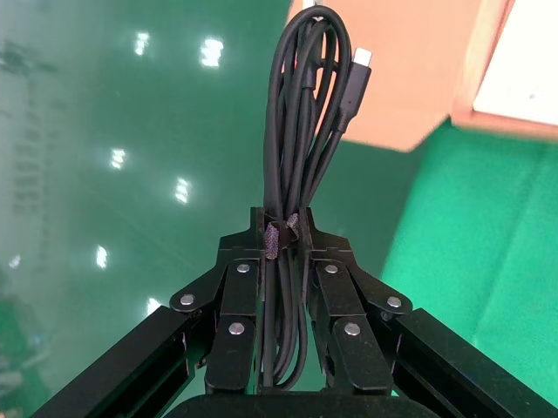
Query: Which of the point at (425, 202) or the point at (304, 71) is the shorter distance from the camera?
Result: the point at (304, 71)
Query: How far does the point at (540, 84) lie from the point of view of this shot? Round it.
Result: 36cm
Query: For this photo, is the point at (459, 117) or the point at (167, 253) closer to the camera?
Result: the point at (459, 117)
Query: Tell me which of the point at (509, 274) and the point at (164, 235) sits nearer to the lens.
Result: the point at (509, 274)
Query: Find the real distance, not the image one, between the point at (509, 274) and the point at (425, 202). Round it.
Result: 11cm
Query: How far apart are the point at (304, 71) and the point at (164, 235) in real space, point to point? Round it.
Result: 65cm
